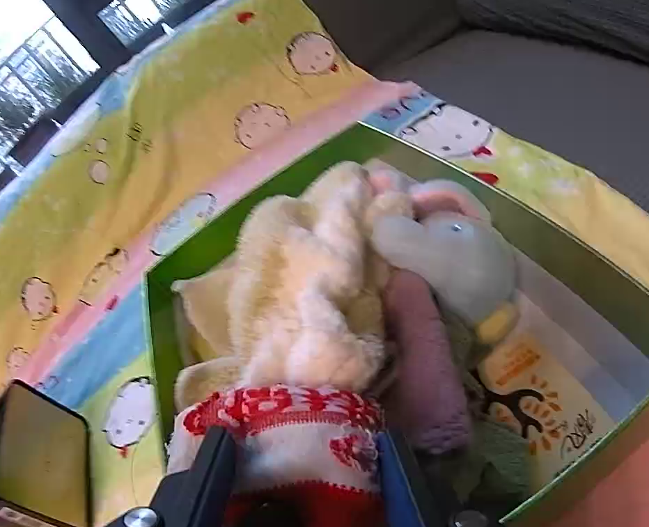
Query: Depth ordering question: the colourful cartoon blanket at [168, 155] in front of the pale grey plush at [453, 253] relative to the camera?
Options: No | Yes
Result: No
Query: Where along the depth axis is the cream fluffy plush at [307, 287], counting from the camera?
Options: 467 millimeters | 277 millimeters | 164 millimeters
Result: 164 millimeters
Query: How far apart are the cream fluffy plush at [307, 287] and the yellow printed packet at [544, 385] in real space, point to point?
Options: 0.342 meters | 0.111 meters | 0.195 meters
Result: 0.111 meters
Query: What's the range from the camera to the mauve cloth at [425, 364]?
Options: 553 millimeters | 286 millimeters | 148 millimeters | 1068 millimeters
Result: 148 millimeters
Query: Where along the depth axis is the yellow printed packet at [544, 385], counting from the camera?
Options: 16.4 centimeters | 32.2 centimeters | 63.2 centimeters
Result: 16.4 centimeters
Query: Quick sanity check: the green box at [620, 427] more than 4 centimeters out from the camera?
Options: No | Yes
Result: Yes
